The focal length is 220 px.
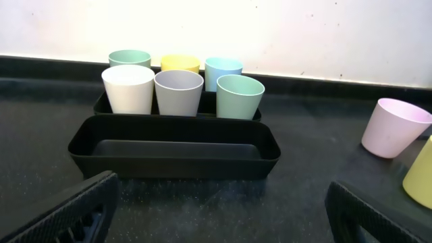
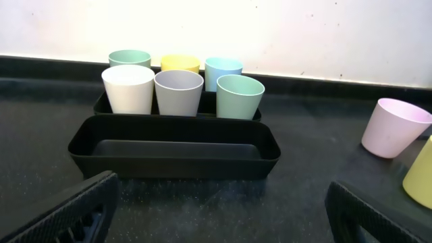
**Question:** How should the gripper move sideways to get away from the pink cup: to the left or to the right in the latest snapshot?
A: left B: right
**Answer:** A

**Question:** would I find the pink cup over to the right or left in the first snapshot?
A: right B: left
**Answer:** A

